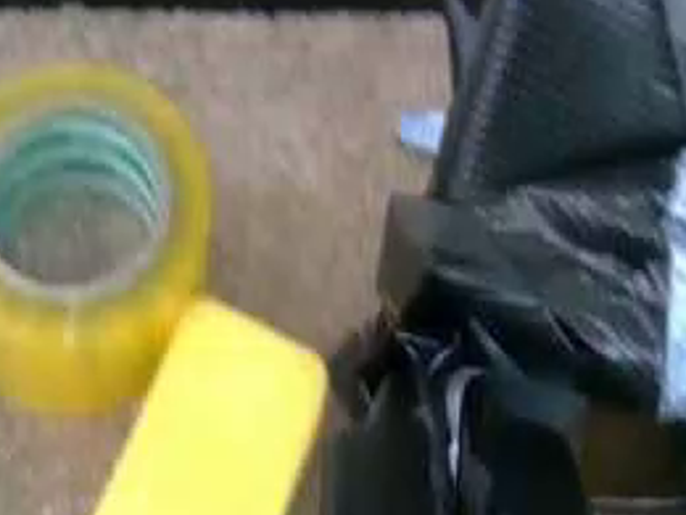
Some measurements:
Prompt: Guess how far the spot at (254, 429) is from the lens.
Response: 35.9 cm or so.

Prompt: Find the depth of the spot at (499, 146).
Response: The spot at (499, 146) sits about 12.6 cm away.

Prompt: How far away from the viewer does the spot at (212, 334) sit?
Response: 37.4 cm, roughly.

Prompt: Check if the yellow block at pixel (209, 466) is closer to camera than the spot at (502, 476).
Response: nope

